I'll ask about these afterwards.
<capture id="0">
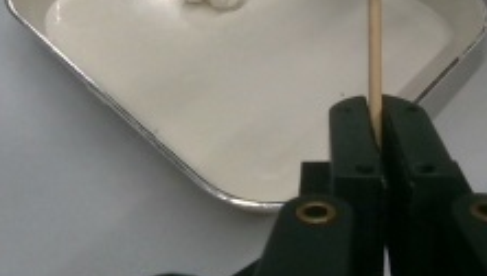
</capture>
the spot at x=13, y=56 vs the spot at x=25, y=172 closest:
The spot at x=25, y=172
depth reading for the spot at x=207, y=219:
6.0 inches
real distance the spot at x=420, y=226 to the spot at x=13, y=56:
6.6 inches
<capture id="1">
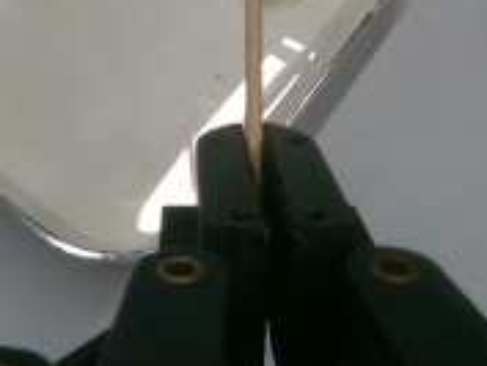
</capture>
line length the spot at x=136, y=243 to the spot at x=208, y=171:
2.6 inches
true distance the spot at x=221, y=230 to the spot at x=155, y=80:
4.0 inches
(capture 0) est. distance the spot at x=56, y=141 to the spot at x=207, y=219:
2.3 inches
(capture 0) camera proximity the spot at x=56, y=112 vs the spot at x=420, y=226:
The spot at x=420, y=226
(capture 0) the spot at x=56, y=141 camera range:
6.7 inches
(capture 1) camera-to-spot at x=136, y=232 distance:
5.9 inches
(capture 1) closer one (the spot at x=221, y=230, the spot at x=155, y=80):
The spot at x=221, y=230
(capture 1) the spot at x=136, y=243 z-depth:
5.9 inches
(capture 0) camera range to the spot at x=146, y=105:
6.9 inches
